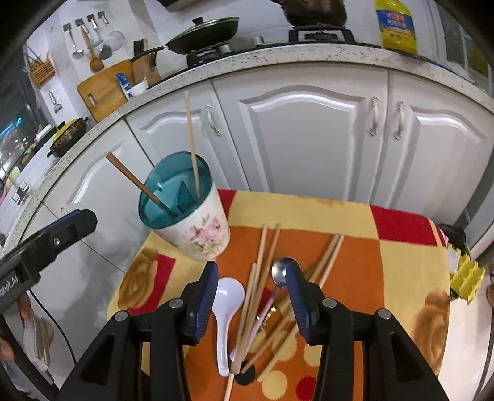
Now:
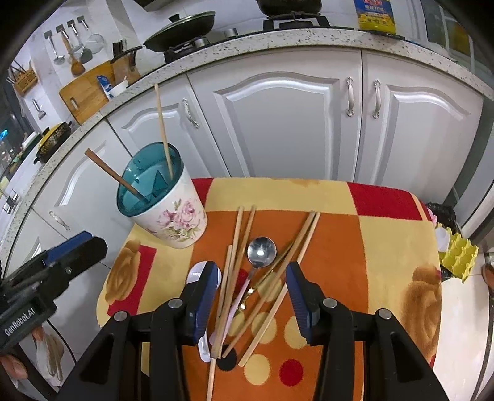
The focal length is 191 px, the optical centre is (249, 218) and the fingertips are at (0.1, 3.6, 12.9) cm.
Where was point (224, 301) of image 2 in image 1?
[247, 319]
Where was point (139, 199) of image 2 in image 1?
[163, 210]
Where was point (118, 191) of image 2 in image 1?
[140, 199]
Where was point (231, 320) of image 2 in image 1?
[253, 338]
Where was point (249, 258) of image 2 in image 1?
[273, 278]
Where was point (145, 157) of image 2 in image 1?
[170, 166]
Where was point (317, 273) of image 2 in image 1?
[339, 296]
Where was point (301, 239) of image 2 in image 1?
[325, 262]
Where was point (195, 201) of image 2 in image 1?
[222, 216]
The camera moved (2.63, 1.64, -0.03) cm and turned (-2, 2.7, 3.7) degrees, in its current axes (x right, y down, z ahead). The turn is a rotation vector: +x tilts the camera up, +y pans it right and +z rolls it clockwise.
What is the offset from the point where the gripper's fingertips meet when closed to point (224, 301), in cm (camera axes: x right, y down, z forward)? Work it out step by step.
Same point in image 1: (247, 319)
Lens distortion: too large to triangulate
Depth ≈ 23.2 cm
Right of the camera ≈ -3.2 cm
Down from the camera ≈ 10.8 cm
Offset = (right, down, depth) - fingertips = (-3.2, 10.8, 23.2) - (0.1, 3.6, 12.9) = (-3.3, 7.2, 10.3) cm
Would the fingertips close on that exact spot? no
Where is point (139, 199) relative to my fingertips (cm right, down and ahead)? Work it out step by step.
Same point in image 1: (163, 210)
Lens distortion: too large to triangulate
Depth ≈ 27.4 cm
Right of the camera ≈ -17.9 cm
Down from the camera ≈ -3.2 cm
Offset = (right, down, depth) - fingertips = (-17.9, -3.2, 27.4) - (0.1, 3.6, 12.9) = (-18.0, -6.8, 14.5) cm
Would the fingertips close on that exact spot? no
